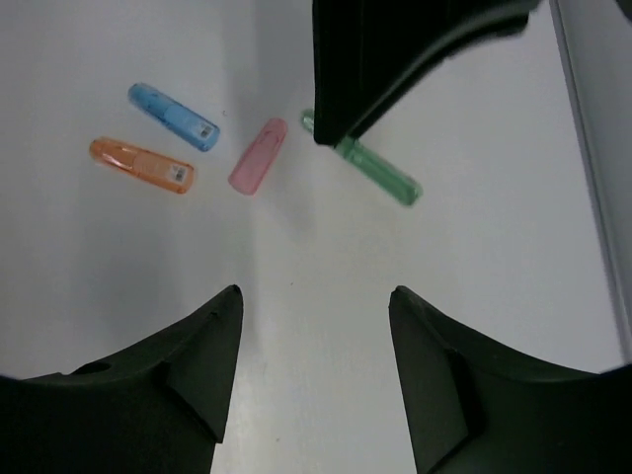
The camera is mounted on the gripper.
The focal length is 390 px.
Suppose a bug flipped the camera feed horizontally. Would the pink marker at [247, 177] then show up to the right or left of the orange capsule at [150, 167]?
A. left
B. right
A
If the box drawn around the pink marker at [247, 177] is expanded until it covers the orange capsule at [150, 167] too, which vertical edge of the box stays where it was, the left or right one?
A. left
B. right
B
